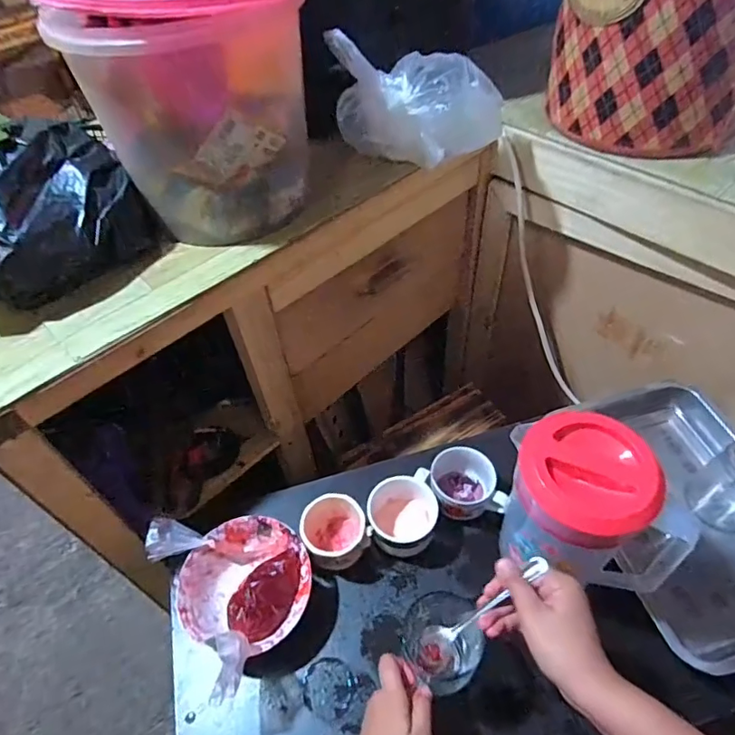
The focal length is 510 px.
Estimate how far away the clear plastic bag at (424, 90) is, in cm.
65.9
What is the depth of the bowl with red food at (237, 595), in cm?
62.6
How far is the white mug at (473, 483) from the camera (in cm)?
68.7
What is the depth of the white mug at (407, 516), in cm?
66.1
